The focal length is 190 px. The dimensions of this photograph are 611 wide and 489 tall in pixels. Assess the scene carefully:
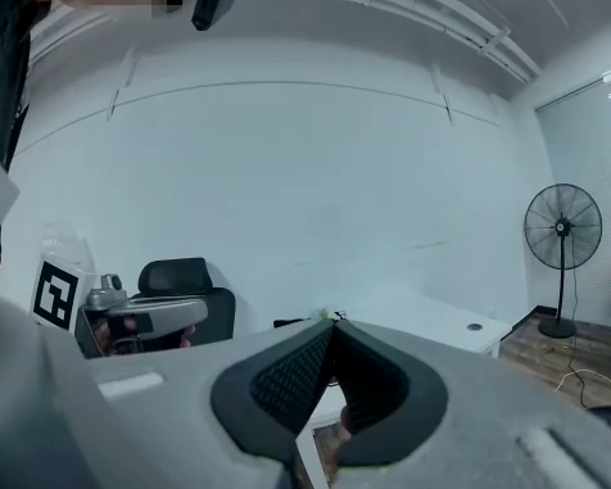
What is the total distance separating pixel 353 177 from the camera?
3.362ft

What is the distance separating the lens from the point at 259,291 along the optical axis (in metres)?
0.980

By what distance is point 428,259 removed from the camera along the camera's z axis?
108.0cm

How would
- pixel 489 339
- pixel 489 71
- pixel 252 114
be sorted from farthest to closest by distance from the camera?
pixel 489 71 > pixel 252 114 > pixel 489 339

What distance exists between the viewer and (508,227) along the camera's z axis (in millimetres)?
1184

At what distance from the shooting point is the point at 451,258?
110.1cm

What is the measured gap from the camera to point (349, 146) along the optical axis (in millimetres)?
1021

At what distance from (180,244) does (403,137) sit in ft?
4.795

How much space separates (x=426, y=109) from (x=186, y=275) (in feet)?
6.132

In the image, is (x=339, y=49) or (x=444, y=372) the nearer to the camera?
(x=444, y=372)

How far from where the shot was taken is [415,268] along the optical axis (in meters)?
1.069

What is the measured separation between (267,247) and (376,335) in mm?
927

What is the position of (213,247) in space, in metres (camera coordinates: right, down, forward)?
(-0.460, 0.017, 0.956)

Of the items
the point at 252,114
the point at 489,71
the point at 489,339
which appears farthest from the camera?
the point at 489,71

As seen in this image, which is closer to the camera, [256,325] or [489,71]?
[256,325]

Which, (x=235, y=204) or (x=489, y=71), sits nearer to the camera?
(x=235, y=204)

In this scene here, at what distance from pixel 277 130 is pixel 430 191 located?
3.377 ft

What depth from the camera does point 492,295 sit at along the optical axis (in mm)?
1157

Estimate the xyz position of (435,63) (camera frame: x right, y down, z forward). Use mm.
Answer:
(1157, -1691, 1110)

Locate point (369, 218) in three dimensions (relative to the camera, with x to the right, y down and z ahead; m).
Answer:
(0.352, -0.142, 1.036)

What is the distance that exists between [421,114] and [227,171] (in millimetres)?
1370

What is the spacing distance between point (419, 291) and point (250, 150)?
4.206 feet

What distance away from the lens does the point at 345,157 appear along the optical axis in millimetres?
1019
